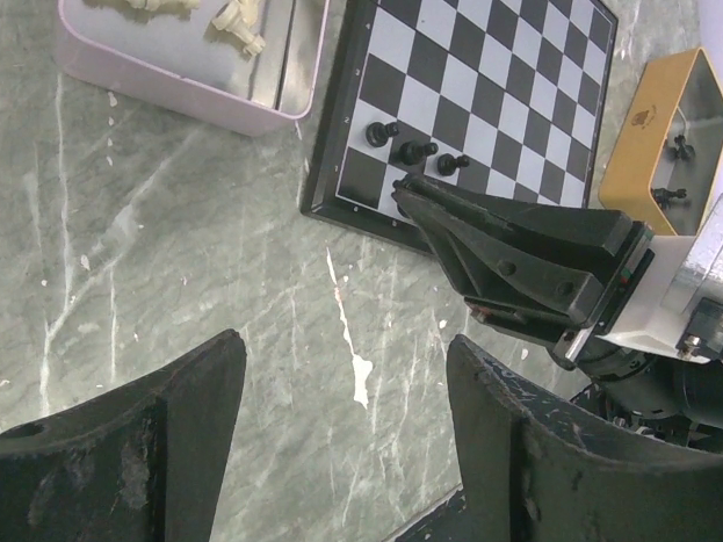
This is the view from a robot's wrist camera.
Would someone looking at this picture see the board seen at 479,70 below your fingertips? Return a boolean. False
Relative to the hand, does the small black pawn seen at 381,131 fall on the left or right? right
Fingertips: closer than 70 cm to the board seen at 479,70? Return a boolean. True
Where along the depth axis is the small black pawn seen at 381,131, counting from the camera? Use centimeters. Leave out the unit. 31.9
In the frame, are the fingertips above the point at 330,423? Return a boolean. True
